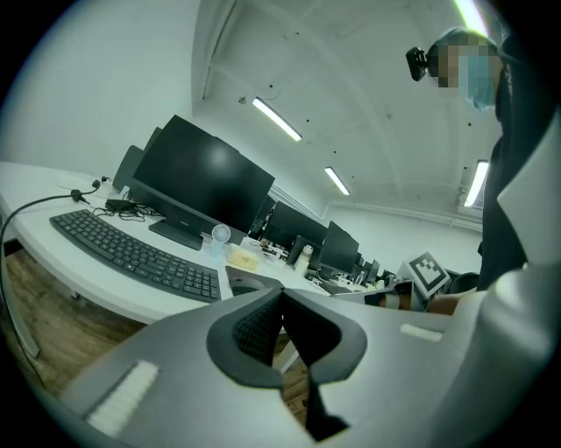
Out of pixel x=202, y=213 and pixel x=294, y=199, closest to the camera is pixel x=202, y=213.
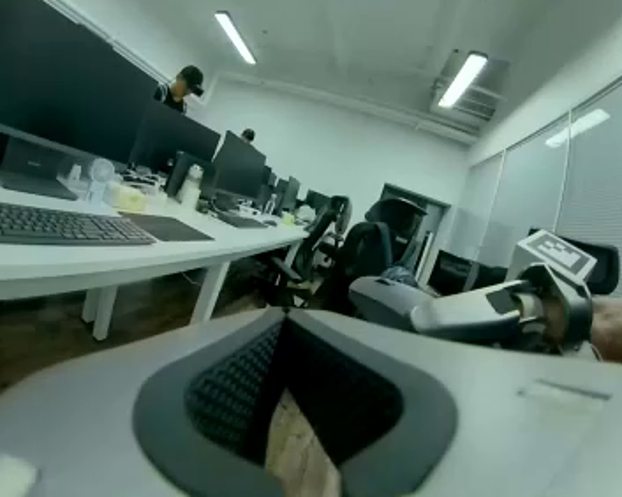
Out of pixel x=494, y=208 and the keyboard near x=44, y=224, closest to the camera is the keyboard near x=44, y=224.
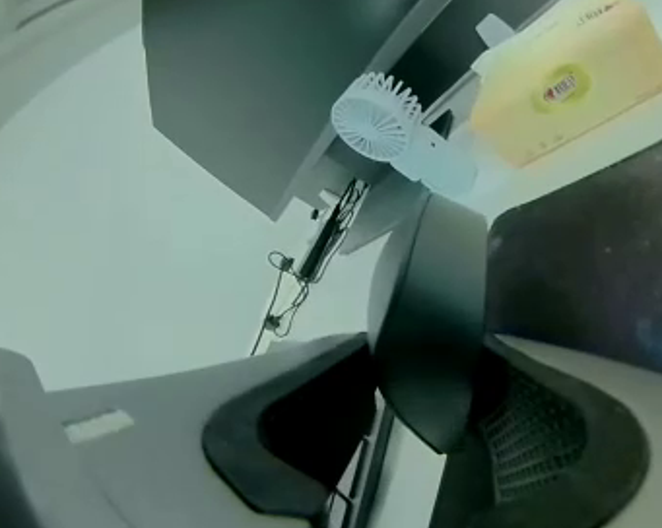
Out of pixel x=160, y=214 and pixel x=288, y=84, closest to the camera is pixel x=288, y=84.
